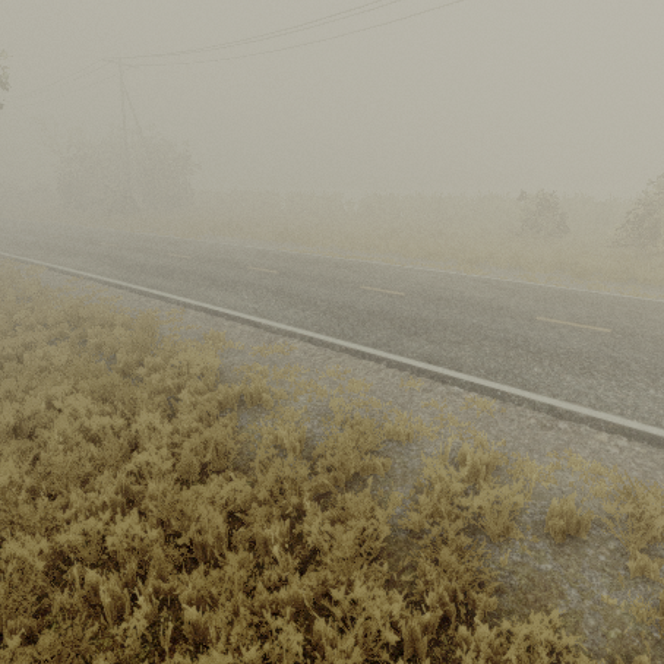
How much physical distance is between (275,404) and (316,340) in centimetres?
272

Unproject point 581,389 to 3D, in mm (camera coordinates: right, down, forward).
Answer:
(4090, 916, 7975)

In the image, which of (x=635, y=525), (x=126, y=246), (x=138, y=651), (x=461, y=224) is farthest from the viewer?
(x=461, y=224)

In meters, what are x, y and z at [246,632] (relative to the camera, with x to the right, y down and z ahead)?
(-0.72, 2.46, 4.01)

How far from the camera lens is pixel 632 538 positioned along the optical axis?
16.5 feet

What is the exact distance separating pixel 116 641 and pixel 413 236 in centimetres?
2106

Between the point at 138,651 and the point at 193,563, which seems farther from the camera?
the point at 193,563

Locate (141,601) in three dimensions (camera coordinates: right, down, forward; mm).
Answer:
(-1714, 2386, 4282)

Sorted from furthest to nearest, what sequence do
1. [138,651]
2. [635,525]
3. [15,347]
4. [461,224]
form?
[461,224]
[15,347]
[635,525]
[138,651]

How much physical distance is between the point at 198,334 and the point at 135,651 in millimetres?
7723

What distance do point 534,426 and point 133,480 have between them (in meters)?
5.79

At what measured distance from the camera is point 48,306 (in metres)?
12.7

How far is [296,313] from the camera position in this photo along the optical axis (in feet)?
39.3

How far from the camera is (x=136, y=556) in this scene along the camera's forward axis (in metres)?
5.12

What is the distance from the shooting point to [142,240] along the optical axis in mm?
23721

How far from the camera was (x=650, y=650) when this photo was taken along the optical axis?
416 centimetres

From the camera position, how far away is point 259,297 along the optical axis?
1338 centimetres

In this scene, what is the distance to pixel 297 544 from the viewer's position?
17.9 ft

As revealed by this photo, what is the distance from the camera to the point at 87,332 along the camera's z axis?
11.1 m

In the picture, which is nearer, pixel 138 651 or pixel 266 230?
pixel 138 651

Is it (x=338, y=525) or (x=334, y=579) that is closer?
(x=334, y=579)
